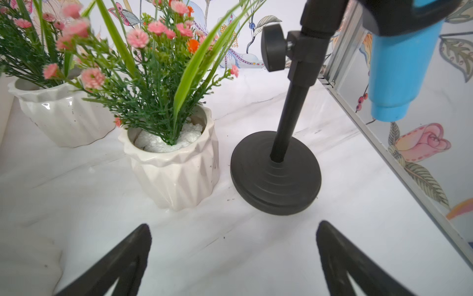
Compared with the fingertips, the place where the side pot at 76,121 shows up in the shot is higher.
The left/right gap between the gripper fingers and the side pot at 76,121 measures 20.3 centimeters left.
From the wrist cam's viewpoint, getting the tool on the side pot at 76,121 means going up.
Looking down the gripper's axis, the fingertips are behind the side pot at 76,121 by 13.9 centimeters.
